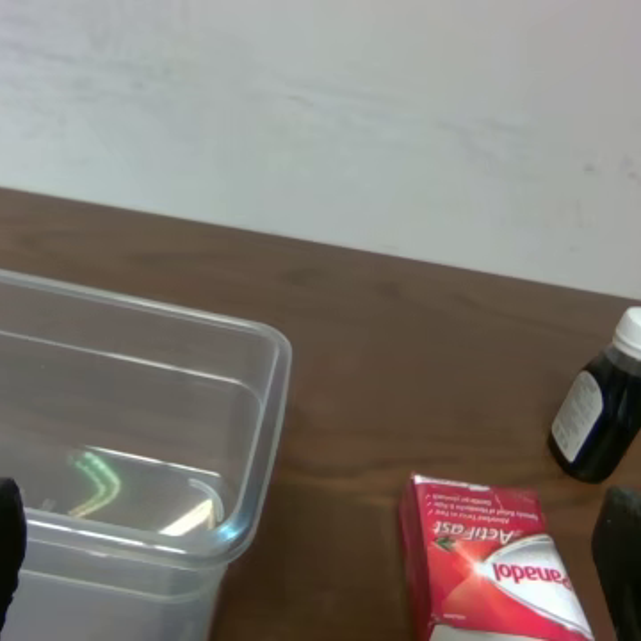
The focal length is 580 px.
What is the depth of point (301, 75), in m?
0.532
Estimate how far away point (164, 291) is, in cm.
47.8
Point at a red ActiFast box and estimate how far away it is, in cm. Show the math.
Position in the image: (488, 584)
Edges: (406, 558), (559, 558)
Size in pixels = 559 - 406 = 153 px
True size ~ 6.9 cm
Distance = focal length * true size / size in pixels = 580 * 6.9 / 153 = 26.2 cm
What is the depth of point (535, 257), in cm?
61.5
